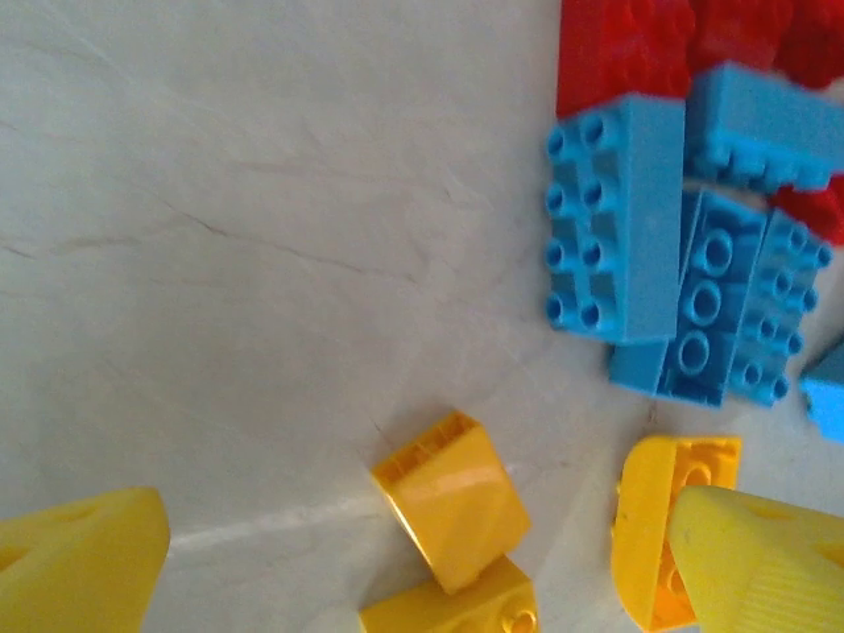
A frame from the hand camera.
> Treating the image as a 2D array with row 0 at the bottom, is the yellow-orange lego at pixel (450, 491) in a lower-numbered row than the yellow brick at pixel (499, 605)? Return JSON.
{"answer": "no"}
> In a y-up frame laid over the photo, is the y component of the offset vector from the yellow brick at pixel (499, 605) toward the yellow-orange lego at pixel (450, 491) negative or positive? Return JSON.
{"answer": "positive"}
